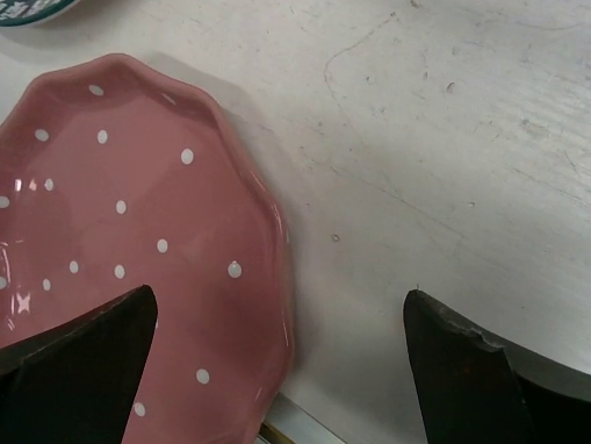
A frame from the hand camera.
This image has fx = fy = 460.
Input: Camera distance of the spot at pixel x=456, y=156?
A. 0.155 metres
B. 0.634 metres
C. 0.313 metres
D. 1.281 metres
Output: A
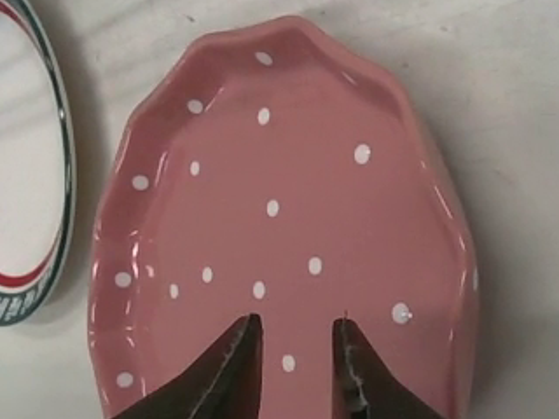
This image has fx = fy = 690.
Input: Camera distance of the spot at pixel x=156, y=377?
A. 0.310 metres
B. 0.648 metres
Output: A
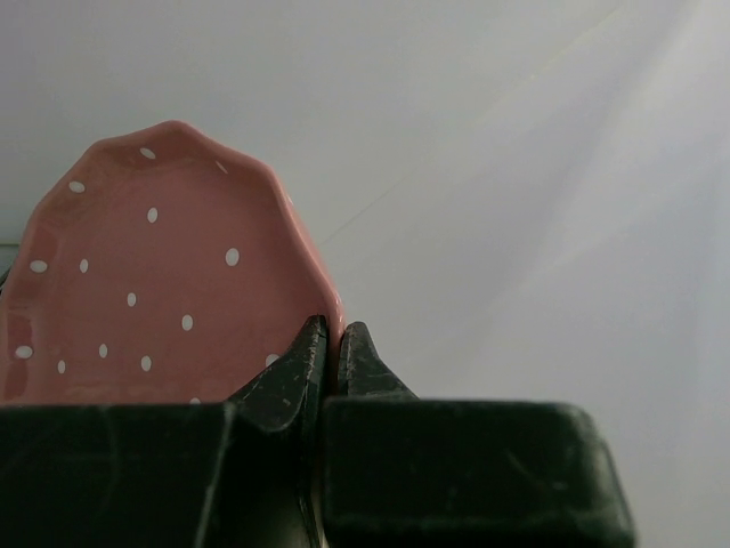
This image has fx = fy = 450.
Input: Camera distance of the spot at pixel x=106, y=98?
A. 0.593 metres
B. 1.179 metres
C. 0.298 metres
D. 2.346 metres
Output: C
